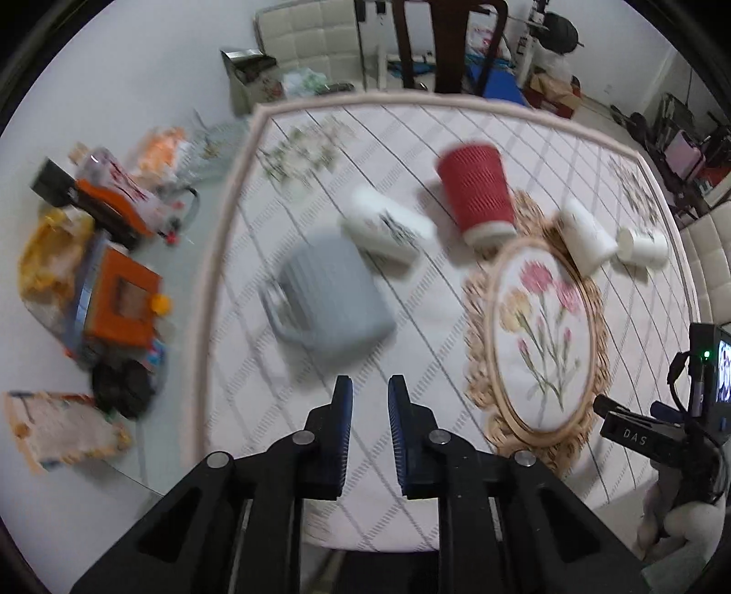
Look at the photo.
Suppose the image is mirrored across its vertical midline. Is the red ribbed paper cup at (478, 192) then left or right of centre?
Left

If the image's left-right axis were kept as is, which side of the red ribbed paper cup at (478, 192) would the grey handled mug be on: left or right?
Left

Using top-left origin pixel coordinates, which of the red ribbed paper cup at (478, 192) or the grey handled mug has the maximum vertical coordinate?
The grey handled mug

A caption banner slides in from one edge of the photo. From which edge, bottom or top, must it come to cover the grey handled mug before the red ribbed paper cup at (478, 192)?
Bottom

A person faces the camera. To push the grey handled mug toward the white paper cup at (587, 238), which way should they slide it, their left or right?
Left

